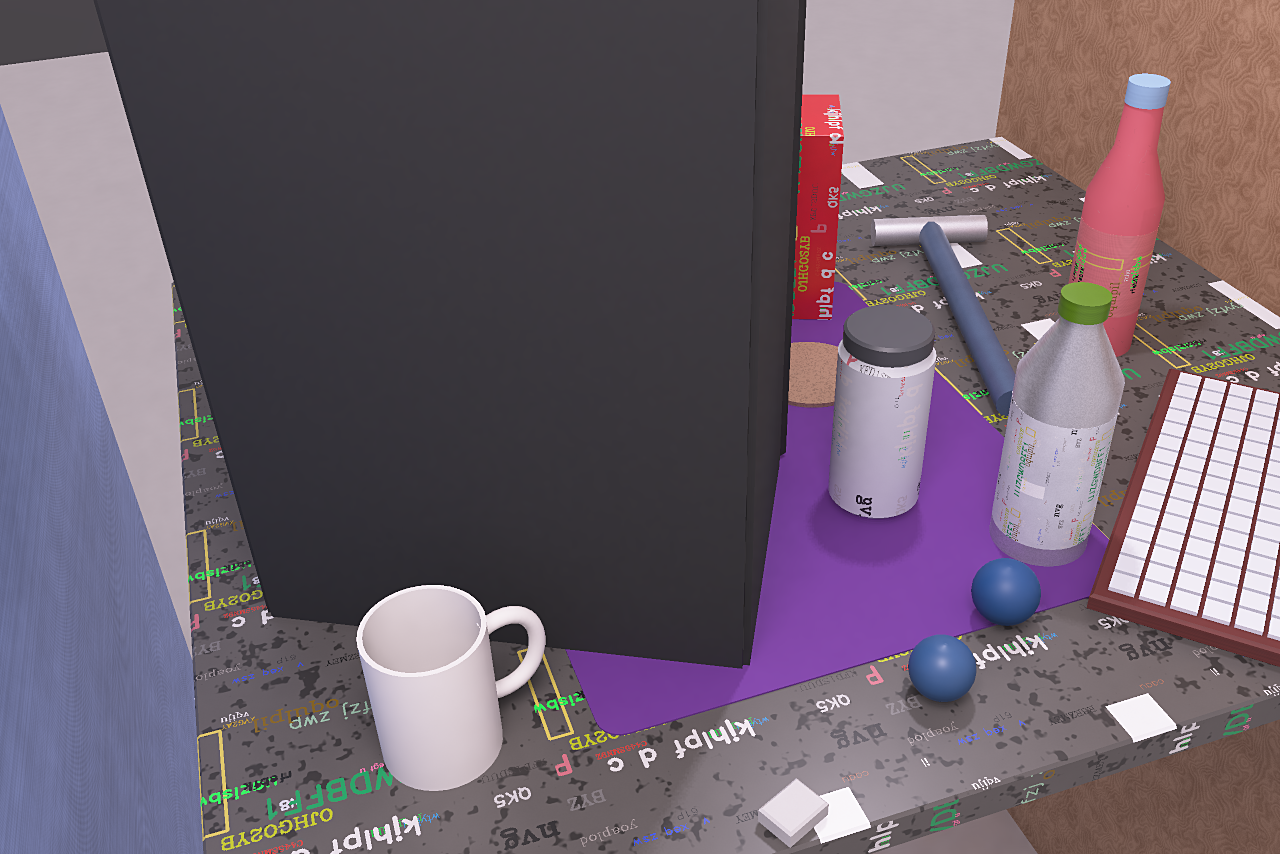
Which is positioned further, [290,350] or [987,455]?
[987,455]

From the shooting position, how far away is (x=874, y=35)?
461.8 cm

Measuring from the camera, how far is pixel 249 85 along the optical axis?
0.596m

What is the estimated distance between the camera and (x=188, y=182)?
635 mm

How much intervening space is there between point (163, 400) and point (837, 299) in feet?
6.668

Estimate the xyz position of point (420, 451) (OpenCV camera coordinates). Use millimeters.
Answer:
(-127, 14, 712)

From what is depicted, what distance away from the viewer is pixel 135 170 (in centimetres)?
380.3

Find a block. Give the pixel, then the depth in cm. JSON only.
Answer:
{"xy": [793, 812], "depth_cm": 66.6}

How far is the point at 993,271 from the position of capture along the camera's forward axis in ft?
3.858

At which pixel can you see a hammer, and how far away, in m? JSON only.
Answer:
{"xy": [956, 289], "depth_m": 1.102}

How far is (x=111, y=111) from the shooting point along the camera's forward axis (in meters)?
4.226

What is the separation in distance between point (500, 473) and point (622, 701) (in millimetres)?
161

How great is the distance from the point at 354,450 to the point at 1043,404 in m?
0.423

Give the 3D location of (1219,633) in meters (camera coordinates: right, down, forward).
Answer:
(0.360, 0.128, 0.763)

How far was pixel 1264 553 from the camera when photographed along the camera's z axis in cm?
81.5

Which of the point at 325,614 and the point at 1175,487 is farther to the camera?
the point at 1175,487

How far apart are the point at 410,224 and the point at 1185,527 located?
1.840 feet

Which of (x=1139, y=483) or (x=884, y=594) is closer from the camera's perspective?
(x=884, y=594)

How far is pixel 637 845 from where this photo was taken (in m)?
0.667
